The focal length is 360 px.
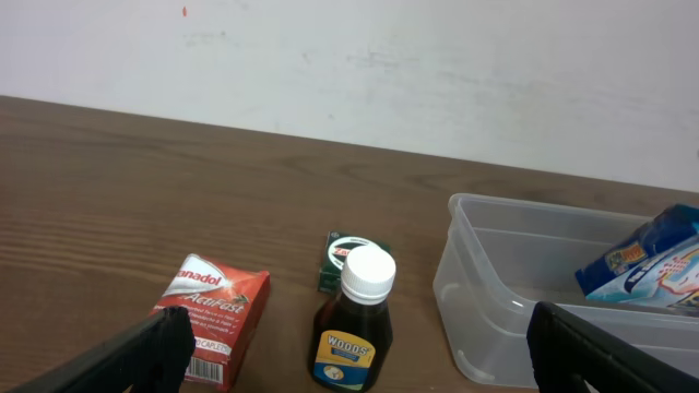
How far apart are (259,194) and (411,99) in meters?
0.28

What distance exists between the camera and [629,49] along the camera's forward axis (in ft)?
1.73

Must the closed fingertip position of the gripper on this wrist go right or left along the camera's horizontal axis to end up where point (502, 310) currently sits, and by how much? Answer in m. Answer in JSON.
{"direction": "right", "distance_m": 0.096}

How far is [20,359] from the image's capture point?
23.0 cm

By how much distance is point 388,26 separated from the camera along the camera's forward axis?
1.639 feet

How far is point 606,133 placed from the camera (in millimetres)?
600

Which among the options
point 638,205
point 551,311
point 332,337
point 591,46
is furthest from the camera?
point 638,205

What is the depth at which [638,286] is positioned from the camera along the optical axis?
0.28 meters

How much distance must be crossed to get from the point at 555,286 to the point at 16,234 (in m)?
0.52

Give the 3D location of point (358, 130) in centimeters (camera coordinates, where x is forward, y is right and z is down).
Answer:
(58.2, 1.0, -10.9)

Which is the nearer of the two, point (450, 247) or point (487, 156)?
point (450, 247)

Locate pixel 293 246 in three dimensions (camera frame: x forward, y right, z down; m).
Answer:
(0.370, -0.062, 0.051)

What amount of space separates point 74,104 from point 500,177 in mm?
694

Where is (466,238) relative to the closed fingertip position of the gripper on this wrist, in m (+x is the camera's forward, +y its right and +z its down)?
(0.176, 0.088, -0.002)

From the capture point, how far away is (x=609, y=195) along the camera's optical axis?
23.83 inches

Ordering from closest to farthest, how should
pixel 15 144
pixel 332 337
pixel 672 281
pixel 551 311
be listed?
pixel 551 311 → pixel 332 337 → pixel 672 281 → pixel 15 144

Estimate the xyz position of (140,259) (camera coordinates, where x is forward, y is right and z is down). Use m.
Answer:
(0.320, -0.193, 0.056)

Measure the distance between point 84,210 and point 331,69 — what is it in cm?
35.9

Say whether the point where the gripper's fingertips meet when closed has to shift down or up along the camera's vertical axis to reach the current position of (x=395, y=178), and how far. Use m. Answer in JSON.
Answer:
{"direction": "up", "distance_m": 0.062}

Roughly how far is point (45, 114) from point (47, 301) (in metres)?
0.39

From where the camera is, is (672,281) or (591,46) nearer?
(672,281)

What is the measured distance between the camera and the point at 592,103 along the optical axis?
0.57 metres

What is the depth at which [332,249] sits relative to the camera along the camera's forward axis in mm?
331

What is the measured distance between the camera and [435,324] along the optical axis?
0.32 metres

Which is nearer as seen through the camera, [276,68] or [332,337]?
[332,337]

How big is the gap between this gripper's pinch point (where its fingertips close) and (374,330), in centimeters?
12.3

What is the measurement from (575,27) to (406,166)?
31.3cm
